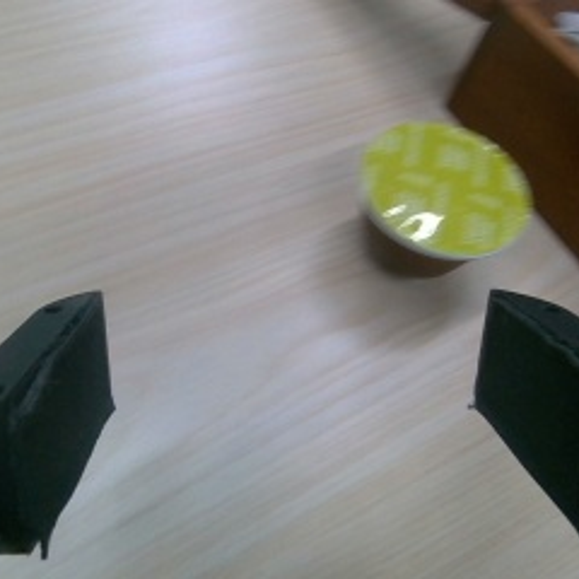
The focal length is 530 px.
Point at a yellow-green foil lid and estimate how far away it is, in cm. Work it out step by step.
Location: (449, 199)
Edge pixels: (365, 191), (529, 191)
Apparent size = 529 - 365 = 164 px
Physical size: about 5.2 cm
Depth = focal length * physical size / apparent size = 530 * 5.2 / 164 = 16.8 cm
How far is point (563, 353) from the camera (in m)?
0.074
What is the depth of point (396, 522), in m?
0.149
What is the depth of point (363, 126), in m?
0.222
